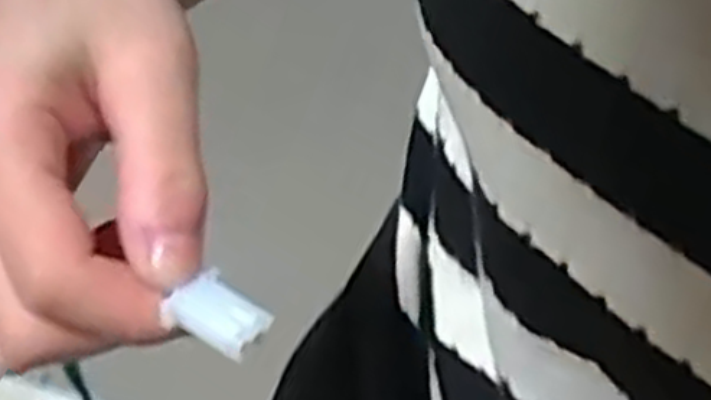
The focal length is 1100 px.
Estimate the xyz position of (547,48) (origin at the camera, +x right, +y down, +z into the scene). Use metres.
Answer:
(0.037, -0.029, 0.216)

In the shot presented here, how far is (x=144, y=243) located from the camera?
0.719ft

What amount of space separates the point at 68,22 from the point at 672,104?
4.78 inches

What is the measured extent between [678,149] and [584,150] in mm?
21

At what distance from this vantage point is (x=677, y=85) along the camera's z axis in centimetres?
20.1

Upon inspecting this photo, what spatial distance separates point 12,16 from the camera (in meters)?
0.233

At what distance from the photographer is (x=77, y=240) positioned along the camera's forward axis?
8.44 inches

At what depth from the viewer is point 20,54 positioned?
22.2 centimetres

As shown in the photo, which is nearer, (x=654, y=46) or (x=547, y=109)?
(x=654, y=46)

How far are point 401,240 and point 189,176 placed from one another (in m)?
0.173

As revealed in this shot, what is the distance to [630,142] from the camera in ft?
0.690

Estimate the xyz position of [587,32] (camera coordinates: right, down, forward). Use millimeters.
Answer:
(43, -31, 209)

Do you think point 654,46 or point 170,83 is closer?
point 654,46

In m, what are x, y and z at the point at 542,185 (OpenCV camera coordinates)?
(0.038, -0.003, 0.231)

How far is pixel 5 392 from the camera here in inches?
31.61

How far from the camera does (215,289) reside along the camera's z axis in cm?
21.9

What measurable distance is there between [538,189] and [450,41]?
38mm

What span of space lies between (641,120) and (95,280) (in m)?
0.108

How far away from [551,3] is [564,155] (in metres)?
0.031

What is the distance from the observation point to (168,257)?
221 mm
